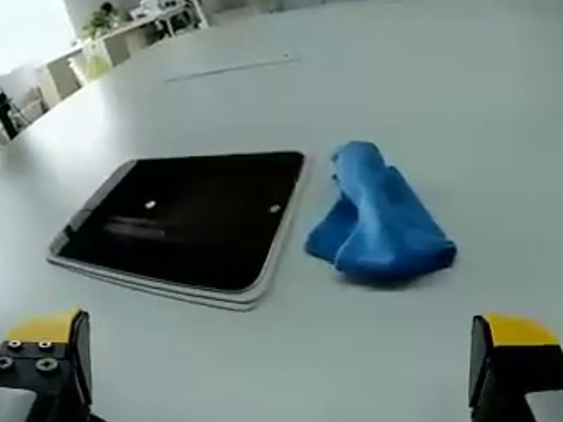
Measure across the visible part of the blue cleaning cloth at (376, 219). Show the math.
Physical span: about 6.9 cm
Opposite edges: (324, 260), (413, 192)
Apparent span = sqrt((413 - 324)^2 + (260 - 192)^2) = 112 px
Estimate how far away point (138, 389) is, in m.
0.162
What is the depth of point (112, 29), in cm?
394.4
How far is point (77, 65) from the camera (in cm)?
405.5
